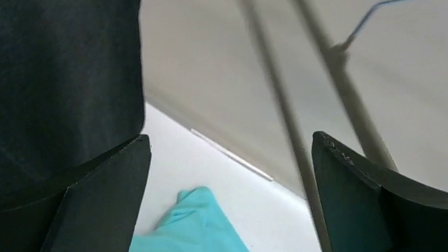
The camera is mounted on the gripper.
Only counting the approach direction, the black garment at 65,102 is forward of the fingertip plane by 67mm.
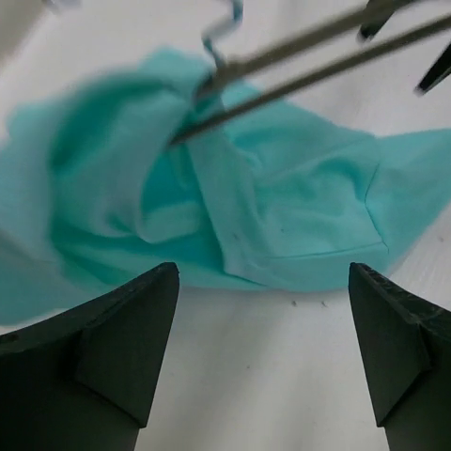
Only counting the approach direction, the silver hook at 227,25 is forward of the fingertip plane by 393mm.
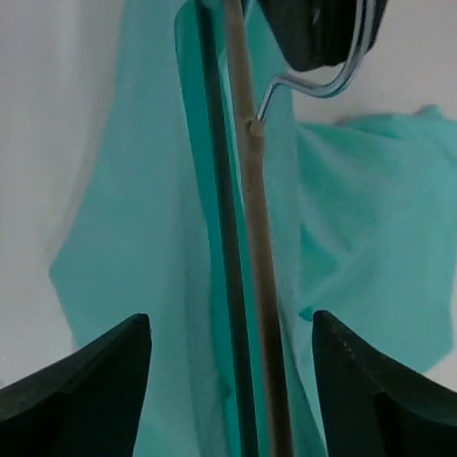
Only counting the approach direction, the silver hook at 358,43 is forward of the fingertip plane by 9mm.
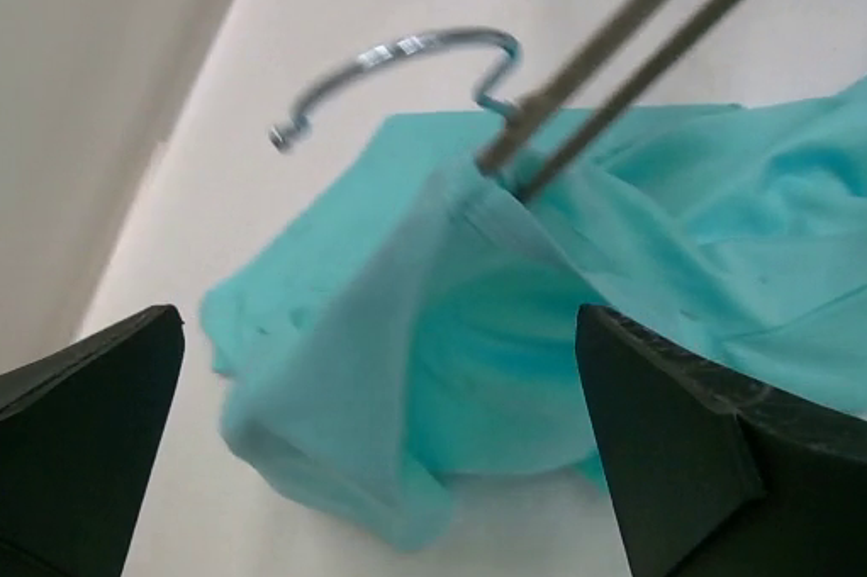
Only counting the approach direction, the silver hook at 385,55 is forward of the fingertip plane by 359mm.
